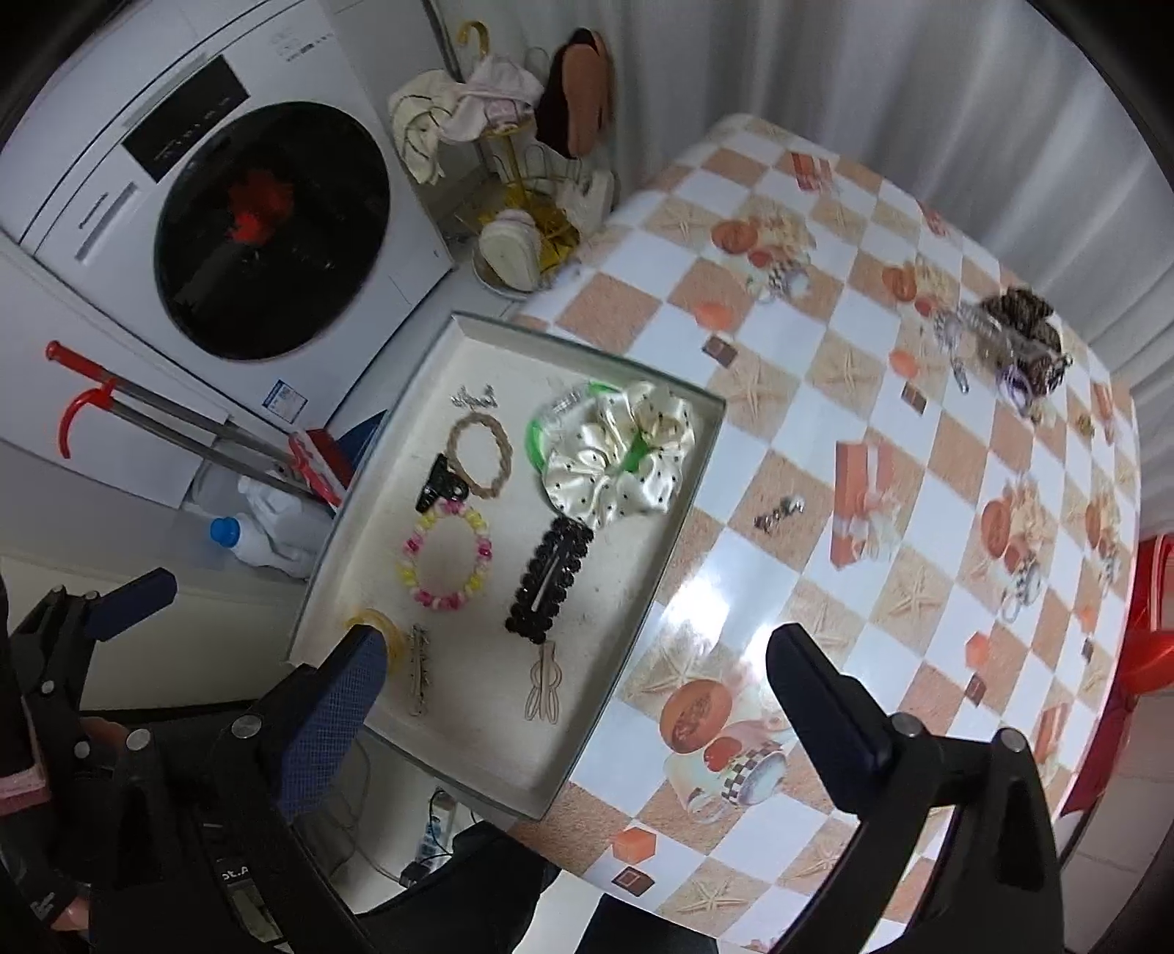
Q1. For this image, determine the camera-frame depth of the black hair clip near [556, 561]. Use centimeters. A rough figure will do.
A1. 28 centimeters from the camera.

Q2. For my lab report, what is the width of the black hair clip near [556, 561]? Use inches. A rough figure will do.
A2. Just about 1 inch.

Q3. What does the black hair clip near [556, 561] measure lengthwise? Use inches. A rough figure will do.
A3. I make the black hair clip near [556, 561] about 3 inches.

